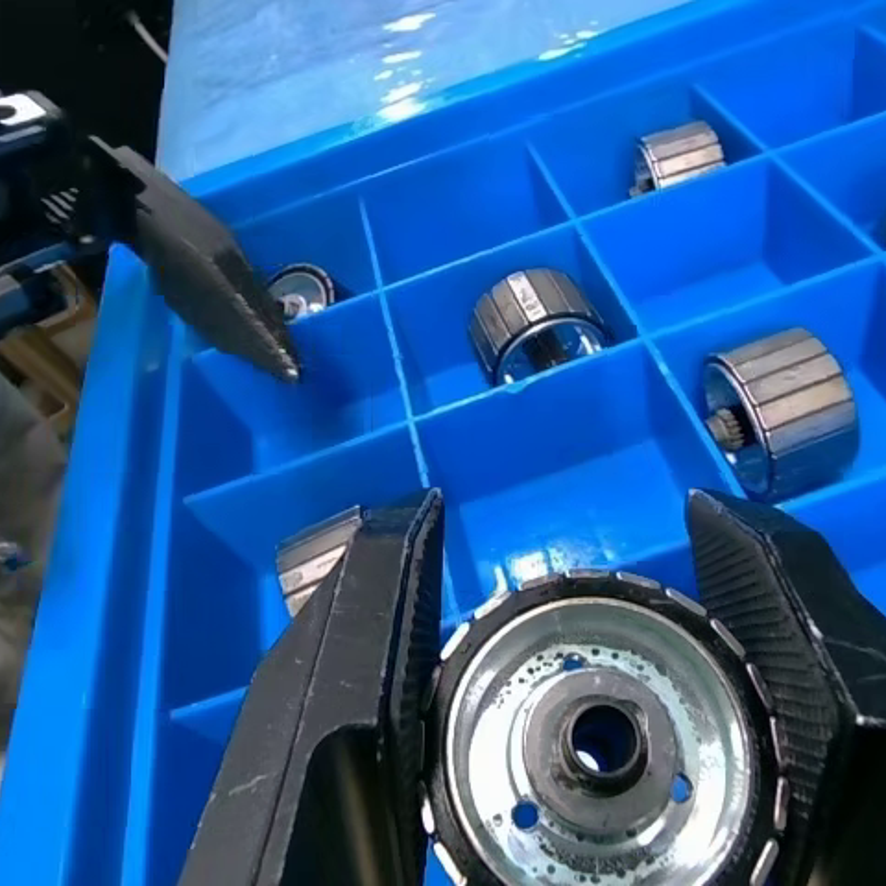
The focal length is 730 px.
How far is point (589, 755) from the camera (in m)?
0.074
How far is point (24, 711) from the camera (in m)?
0.113
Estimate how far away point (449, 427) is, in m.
0.161
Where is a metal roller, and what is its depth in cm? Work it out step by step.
Position in the image: (536, 323)
Edges: (474, 341), (586, 301)
Size in pixels = √((586 − 474)² + (341 − 301)²) = 119 px
Actual size ≈ 3.0 cm
Depth = focal length × actual size ÷ size in pixels = 730 × 3.0 ÷ 119 = 18.4 cm
